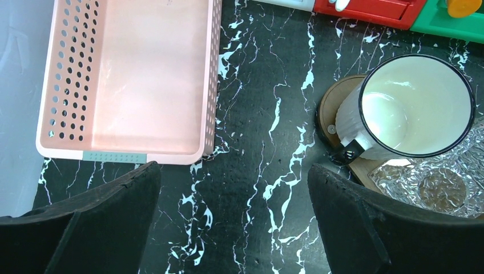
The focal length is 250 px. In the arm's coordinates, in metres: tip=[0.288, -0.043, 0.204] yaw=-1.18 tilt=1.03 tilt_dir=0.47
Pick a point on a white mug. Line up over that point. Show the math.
White mug: pixel (416, 105)
Spot straight below the gripper: (254, 173)
Offset right in the picture ≈ 0.173 m
Offset up in the picture ≈ 0.067 m
Picture right, in the arm's axes = (cos(yaw), sin(yaw)) = (cos(-1.18), sin(-1.18)) = (0.381, -0.925)
Picture up, in the arm's axes = (-sin(yaw), cos(yaw)) = (0.925, 0.381)
Move = offset right × picture right + offset up × picture up = 0.173 × (0.381, -0.925) + 0.067 × (0.925, 0.381) = (0.128, -0.134) m
Goal = tip + move = (0.288, -0.043) + (0.128, -0.134) = (0.416, -0.177) m
Length of the move = √(0.128² + (-0.134)²) = 0.185 m
Lined up before moving (within 0.02 m)? 0.185 ≥ 0.02, so no
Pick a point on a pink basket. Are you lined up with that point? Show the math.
Pink basket: pixel (137, 74)
Spot straight below the gripper: (254, 173)
Offset right in the picture ≈ -0.177 m
Offset up in the picture ≈ 0.150 m
Picture right, in the arm's axes = (cos(yaw), sin(yaw)) = (cos(-1.18), sin(-1.18)) = (0.381, -0.925)
Picture up, in the arm's axes = (-sin(yaw), cos(yaw)) = (0.925, 0.381)
Move = offset right × picture right + offset up × picture up = -0.177 × (0.381, -0.925) + 0.150 × (0.925, 0.381) = (0.071, 0.221) m
Goal = tip + move = (0.288, -0.043) + (0.071, 0.221) = (0.359, 0.178) m
Length of the move = √(0.071² + 0.221²) = 0.232 m
Lined up (within 0.02 m)? 0.232 ≥ 0.02, so no
